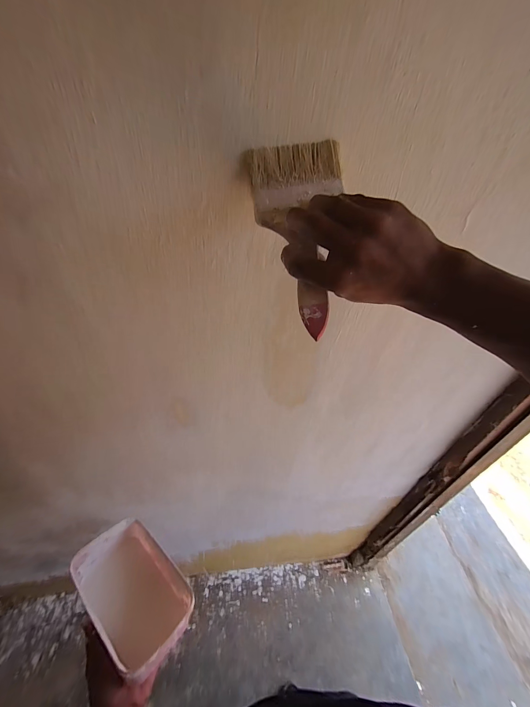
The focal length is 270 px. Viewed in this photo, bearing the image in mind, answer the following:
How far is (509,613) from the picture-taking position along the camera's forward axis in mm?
1239

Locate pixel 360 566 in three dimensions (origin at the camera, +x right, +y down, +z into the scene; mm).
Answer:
(442, 986, 1254)

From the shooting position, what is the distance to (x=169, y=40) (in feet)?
0.723

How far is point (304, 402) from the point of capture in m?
0.531

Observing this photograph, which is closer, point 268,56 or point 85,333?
point 268,56

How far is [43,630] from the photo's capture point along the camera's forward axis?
1.010 m

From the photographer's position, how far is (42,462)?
57.5 cm

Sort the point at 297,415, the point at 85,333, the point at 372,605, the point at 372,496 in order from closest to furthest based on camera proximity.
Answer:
the point at 85,333 < the point at 297,415 < the point at 372,496 < the point at 372,605

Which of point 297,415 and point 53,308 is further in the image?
point 297,415

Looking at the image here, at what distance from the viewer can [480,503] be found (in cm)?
160.2

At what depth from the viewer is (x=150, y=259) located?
33.2 cm

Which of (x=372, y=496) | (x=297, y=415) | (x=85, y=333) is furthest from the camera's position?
(x=372, y=496)

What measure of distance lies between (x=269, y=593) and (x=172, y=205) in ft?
4.838

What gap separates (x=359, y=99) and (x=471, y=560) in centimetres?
198.8

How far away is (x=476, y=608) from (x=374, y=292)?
1.809 m

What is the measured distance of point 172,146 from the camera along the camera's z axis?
265mm

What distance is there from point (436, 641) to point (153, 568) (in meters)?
1.397

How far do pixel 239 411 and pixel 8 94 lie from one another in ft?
1.570

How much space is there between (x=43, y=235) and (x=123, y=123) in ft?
0.502

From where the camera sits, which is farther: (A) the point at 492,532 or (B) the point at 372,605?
(A) the point at 492,532

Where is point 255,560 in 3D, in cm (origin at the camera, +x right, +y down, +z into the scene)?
(-3.7, 85.2, 112.1)

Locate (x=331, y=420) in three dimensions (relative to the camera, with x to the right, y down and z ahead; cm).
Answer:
(14.2, 14.1, 57.4)

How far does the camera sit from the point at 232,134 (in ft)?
0.862
